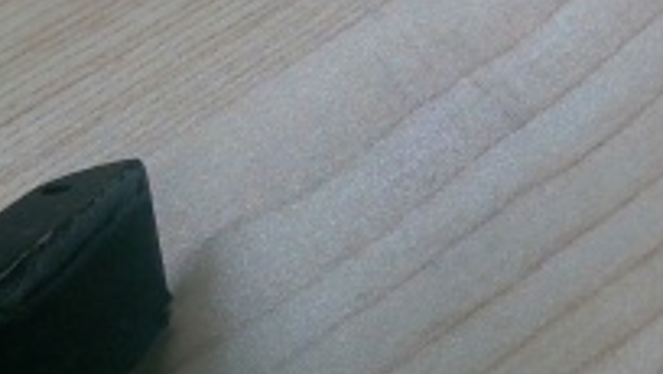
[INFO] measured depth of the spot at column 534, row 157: 10.3 centimetres
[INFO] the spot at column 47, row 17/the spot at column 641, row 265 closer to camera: the spot at column 641, row 265
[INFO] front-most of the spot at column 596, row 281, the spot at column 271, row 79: the spot at column 596, row 281
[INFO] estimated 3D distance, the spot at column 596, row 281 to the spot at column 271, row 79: 5.9 centimetres
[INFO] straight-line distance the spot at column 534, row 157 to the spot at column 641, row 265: 2.2 centimetres
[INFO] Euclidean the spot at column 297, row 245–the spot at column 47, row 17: 5.9 centimetres
